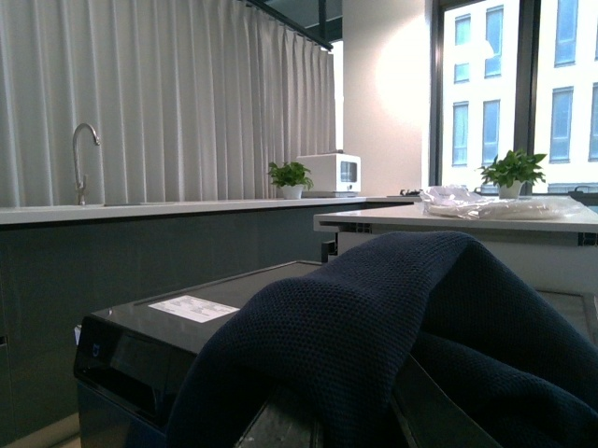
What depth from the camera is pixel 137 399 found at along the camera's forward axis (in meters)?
0.481

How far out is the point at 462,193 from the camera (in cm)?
101.6

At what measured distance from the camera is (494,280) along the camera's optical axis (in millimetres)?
99

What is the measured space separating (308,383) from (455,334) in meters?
0.055

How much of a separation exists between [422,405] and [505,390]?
28 millimetres

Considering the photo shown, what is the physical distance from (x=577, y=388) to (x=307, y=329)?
0.078 m

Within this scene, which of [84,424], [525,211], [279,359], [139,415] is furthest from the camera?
[525,211]

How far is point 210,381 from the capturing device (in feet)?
0.266

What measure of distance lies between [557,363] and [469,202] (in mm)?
947

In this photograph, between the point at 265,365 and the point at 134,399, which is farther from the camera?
the point at 134,399

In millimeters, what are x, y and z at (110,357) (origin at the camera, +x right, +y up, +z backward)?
(-265, -180, -518)

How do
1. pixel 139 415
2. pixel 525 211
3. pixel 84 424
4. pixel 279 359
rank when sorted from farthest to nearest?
pixel 525 211 > pixel 84 424 > pixel 139 415 > pixel 279 359

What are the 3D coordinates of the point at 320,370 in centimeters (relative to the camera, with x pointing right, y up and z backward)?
(0.3, -2.3, -6.1)

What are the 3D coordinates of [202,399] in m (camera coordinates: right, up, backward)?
(-0.022, -0.039, -0.084)

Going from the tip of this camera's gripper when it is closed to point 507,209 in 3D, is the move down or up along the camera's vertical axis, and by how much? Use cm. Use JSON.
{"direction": "up", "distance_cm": 6.4}

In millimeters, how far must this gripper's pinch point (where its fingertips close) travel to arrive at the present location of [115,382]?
527

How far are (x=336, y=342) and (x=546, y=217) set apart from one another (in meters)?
0.878

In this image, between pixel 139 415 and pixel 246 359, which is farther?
pixel 139 415

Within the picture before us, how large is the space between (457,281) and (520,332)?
2.1 centimetres

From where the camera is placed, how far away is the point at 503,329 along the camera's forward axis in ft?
0.321

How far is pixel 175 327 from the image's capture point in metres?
0.505

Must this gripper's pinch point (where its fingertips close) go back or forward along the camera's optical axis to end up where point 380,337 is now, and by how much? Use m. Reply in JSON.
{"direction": "back", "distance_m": 0.036}

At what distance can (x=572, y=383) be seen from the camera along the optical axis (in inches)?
3.69

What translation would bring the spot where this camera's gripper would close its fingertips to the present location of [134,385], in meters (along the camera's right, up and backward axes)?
(-0.227, -0.186, -0.389)

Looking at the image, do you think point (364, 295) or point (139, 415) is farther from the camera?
point (139, 415)

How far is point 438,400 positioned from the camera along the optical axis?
2.64 inches

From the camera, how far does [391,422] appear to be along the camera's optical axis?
0.067m
